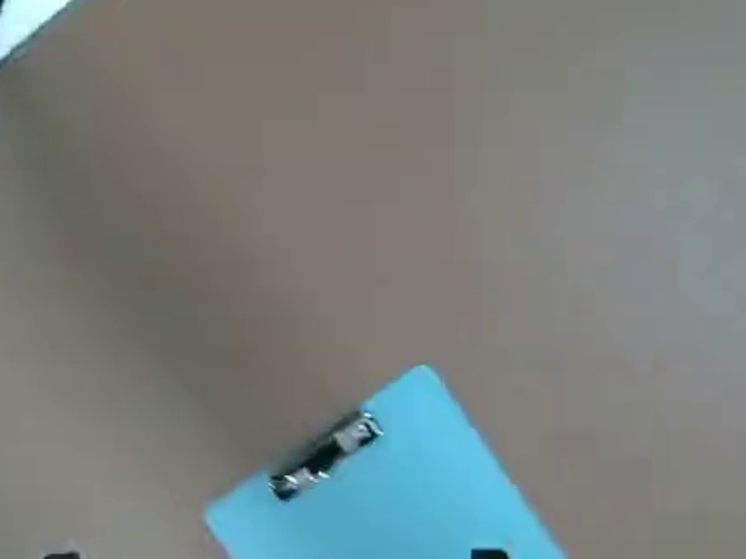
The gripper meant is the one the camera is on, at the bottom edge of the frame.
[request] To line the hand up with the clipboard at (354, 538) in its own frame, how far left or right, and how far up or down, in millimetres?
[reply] right: 36 millimetres; down: 167 millimetres
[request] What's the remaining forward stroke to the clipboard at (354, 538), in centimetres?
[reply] approx. 37.2 centimetres
